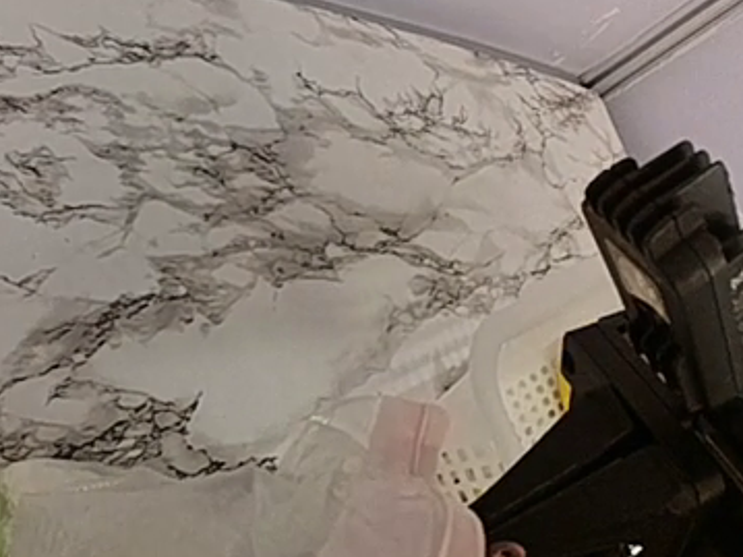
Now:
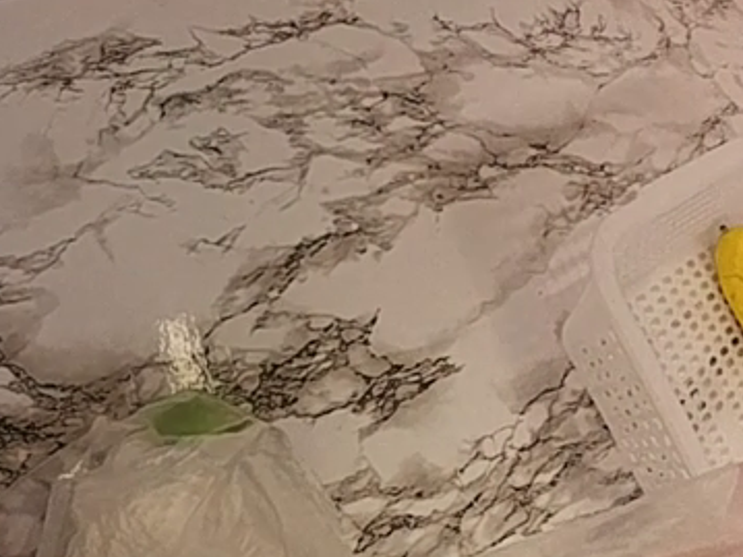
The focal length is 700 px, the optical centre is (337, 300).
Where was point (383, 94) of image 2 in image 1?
[232, 144]
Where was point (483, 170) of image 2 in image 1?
[329, 249]
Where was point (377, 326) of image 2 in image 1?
[197, 412]
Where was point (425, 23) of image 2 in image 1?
[287, 78]
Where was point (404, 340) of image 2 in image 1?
[227, 433]
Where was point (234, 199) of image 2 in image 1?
[47, 234]
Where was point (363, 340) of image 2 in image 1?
[179, 428]
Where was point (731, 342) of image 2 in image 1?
hidden
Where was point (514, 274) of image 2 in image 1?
[353, 369]
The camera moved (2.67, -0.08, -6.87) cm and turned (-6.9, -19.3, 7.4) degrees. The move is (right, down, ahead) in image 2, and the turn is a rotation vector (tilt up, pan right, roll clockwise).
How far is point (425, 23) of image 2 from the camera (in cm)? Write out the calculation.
Match in image 1: (287, 78)
Lens distortion: too large to triangulate
Depth ≈ 48.6 cm
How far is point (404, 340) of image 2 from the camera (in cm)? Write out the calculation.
Match in image 1: (227, 433)
Lens distortion: small
Corrected for the turn = (227, 433) rotated by (6.9, 19.3, -7.4) degrees = (477, 345)
Disparity in x = 477 − 404 = 73 px
Pixels from centre = 477 − 337 = 140 px
Depth = (focal length × move right − pixels from centre × move ahead) / disparity = (700 × 2.67 − 140 × (-6.87)) / 73 = (1869 − (-961.8)) / 73 = 2830.8 / 73 = 38.8 cm
